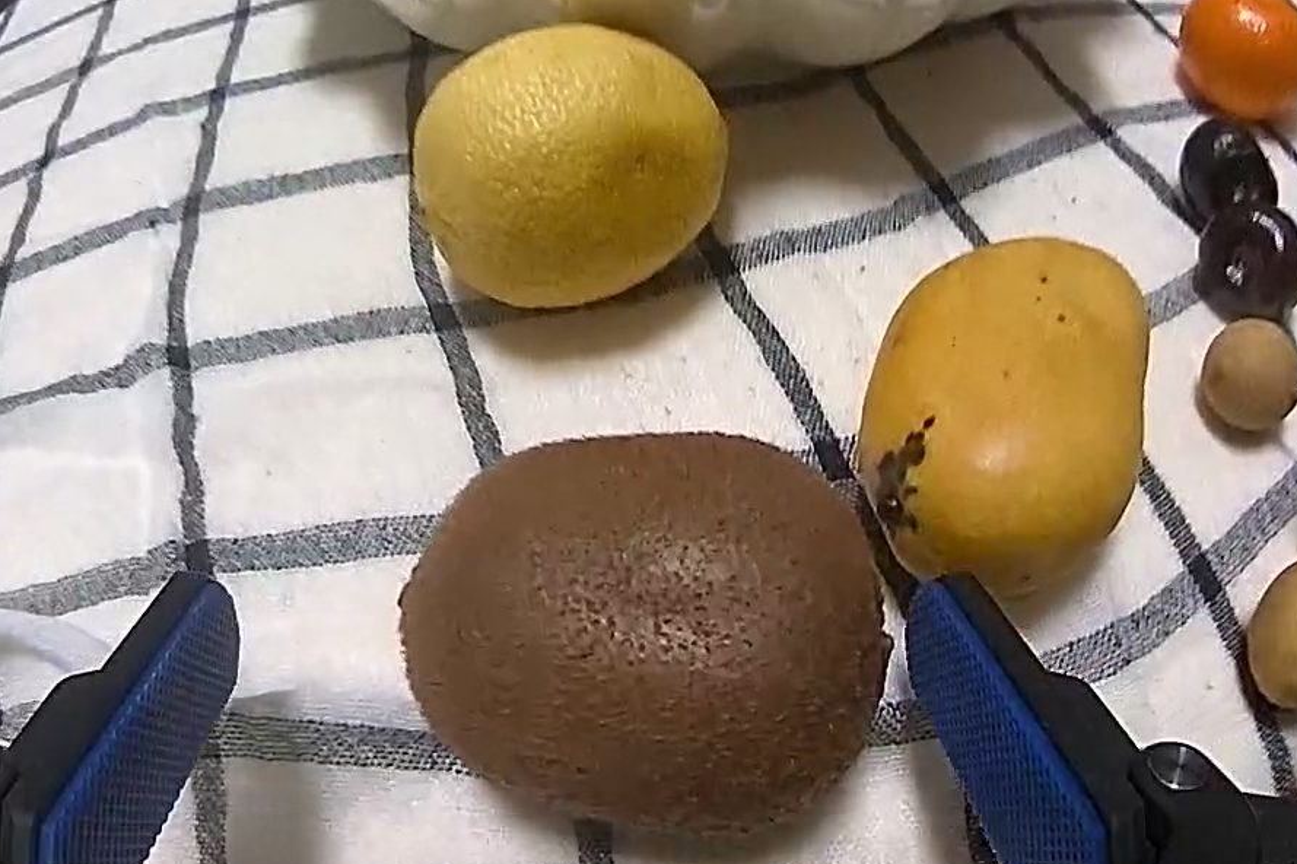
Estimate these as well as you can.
Treating the image as a 2D array with row 0 at the bottom, is the lemon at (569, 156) in a higher-numbered row than the kiwi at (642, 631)? yes
If a sonar at the camera pinged, whose echo would come back first, the lemon or the kiwi? the kiwi
Assuming the kiwi and the lemon were identical in real size, which would cover fewer pixels, the kiwi or the lemon? the lemon
